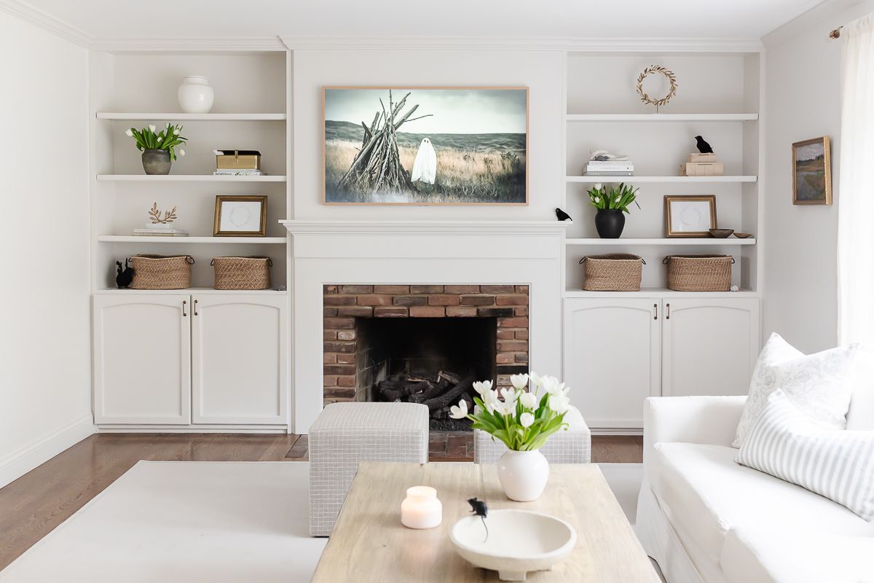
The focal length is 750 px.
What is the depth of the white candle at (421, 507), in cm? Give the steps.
Edges: (421, 486), (421, 529)
True size ~ 12.1 cm
Size in pixels = 529 - 486 = 43 px
Distance from the camera = focal length * true size / size in pixels = 750 * 12.1 / 43 = 211.0 cm
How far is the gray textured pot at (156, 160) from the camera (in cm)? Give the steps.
Edges: (141, 162), (171, 162)
True size ~ 18.6 cm
Size in pixels = 171 - 141 = 30 px
Distance from the camera = focal length * true size / size in pixels = 750 * 18.6 / 30 = 465.0 cm
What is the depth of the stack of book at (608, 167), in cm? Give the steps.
Edges: (583, 168), (634, 168)
True size ~ 31.0 cm
Size in pixels = 634 - 583 = 51 px
Distance from the camera = focal length * true size / size in pixels = 750 * 31.0 / 51 = 455.9 cm
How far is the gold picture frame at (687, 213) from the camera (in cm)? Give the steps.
Edges: (664, 216), (716, 216)
True size ~ 33.6 cm
Size in pixels = 716 - 664 = 52 px
Distance from the camera = focal length * true size / size in pixels = 750 * 33.6 / 52 = 484.6 cm
